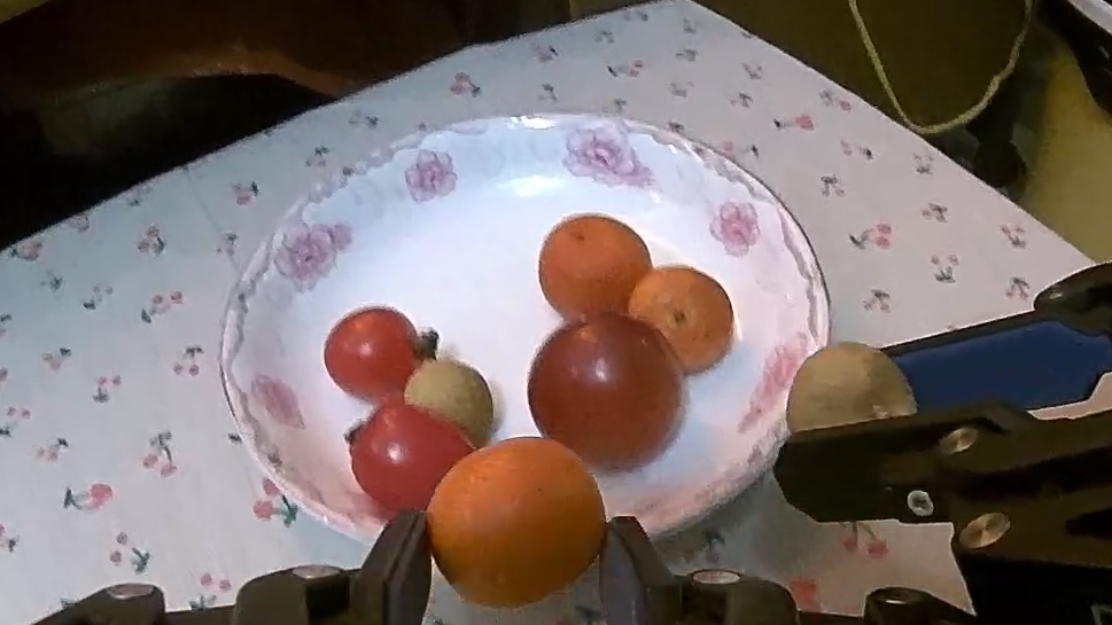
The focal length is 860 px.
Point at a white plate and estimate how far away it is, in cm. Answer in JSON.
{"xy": [508, 158], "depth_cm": 31.5}
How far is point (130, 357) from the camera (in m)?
0.296
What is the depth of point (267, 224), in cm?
34.1
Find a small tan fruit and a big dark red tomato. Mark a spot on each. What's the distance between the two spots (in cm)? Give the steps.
Small tan fruit: at (451, 399), depth ≈ 23.6 cm
Big dark red tomato: at (605, 388), depth ≈ 22.0 cm
Difference in the image plane ≈ 4.1 cm
Depth difference = 23.6 - 22.0 = 1.6 cm
Total distance = √(difference in the image plane² + depth difference²) = √(4.1² + 1.6²) = 4.4 cm
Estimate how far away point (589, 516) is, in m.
0.145
